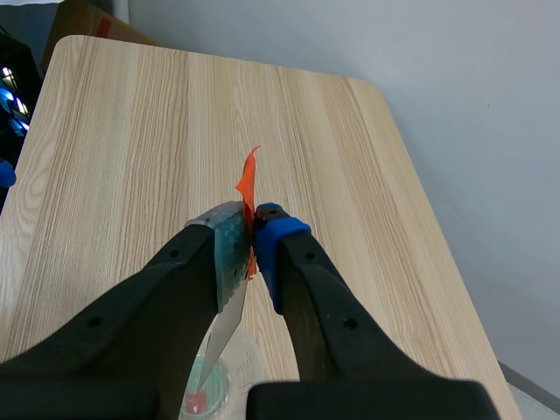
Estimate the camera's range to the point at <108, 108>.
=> around 498 mm
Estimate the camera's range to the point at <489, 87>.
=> around 628 mm
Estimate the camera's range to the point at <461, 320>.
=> around 468 mm
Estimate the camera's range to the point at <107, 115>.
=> around 491 mm
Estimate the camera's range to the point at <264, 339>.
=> around 384 mm
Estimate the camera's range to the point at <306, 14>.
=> around 686 mm
